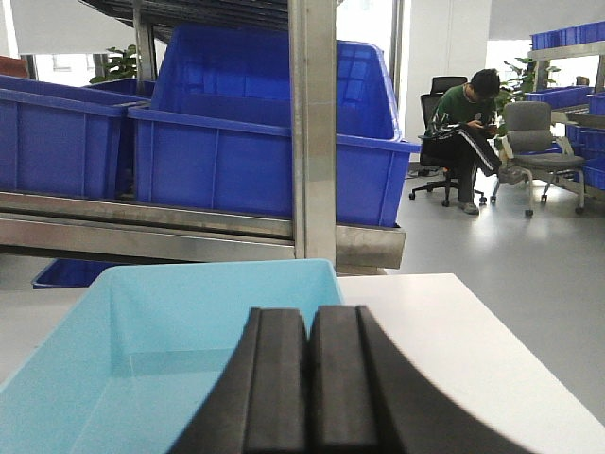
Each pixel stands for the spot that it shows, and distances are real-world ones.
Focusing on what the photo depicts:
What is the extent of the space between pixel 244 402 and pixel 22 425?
0.329 metres

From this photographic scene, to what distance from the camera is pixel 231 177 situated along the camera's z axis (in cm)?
75.4

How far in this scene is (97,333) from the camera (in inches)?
18.06

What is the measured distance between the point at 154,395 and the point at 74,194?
416 mm

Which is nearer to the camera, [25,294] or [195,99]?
[25,294]

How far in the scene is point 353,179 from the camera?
2.418 feet

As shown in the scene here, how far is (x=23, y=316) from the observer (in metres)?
0.602

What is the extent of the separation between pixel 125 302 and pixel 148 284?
0.032 m

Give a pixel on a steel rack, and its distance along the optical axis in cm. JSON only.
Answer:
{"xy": [312, 124], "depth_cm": 65.8}

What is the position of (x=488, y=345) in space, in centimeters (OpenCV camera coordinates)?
(21.7, 15.7, 54.5)

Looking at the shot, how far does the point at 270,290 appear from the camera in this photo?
1.680ft

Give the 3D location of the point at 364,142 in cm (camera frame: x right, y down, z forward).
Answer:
(9.8, -10.3, 71.8)

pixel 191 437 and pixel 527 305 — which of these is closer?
pixel 191 437

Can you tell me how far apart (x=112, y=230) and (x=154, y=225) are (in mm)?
61

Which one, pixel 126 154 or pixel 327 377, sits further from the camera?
pixel 126 154

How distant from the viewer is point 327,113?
25.71 inches

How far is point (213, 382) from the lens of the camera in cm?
48.0

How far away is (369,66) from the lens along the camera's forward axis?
0.961 meters
